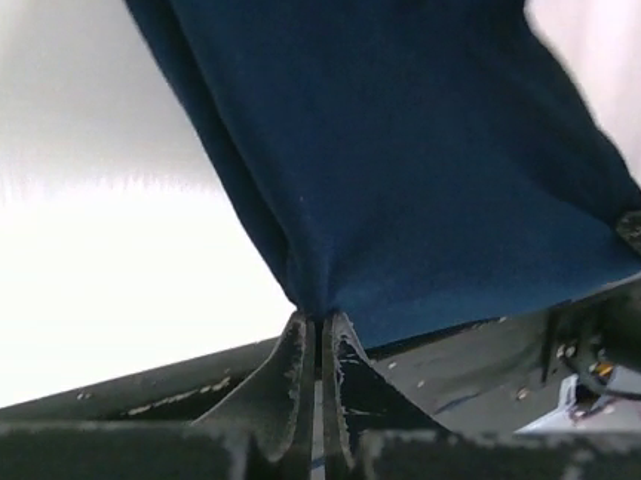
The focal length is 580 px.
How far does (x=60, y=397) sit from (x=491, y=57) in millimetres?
256

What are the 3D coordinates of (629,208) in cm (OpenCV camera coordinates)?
(15.4, -1.6, 28.2)

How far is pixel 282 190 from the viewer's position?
0.600ft

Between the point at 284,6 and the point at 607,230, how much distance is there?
0.183 meters

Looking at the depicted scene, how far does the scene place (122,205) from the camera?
231mm

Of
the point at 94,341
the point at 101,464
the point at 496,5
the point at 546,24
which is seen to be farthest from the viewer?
the point at 546,24

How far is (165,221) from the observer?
0.244 meters

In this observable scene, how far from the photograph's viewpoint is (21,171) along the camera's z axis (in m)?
0.205

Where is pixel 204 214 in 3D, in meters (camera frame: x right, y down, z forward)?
(-0.052, -0.012, 0.254)

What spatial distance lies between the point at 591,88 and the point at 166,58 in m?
0.324

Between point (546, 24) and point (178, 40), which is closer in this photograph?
point (178, 40)

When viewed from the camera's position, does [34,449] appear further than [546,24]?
No

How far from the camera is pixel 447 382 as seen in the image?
40.2cm

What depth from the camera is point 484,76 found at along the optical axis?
0.282 meters

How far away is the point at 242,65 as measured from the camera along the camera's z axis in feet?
0.653

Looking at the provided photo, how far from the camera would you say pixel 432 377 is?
0.389m

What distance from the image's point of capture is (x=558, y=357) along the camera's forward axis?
1.586ft

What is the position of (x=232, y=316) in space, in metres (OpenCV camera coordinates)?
(-0.043, 0.037, 0.279)

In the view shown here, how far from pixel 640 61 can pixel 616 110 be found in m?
0.042

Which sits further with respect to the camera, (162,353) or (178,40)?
(162,353)

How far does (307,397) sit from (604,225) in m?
0.234

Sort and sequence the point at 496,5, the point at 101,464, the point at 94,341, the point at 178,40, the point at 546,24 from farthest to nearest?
the point at 546,24, the point at 496,5, the point at 94,341, the point at 178,40, the point at 101,464

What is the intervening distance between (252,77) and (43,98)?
0.245 ft
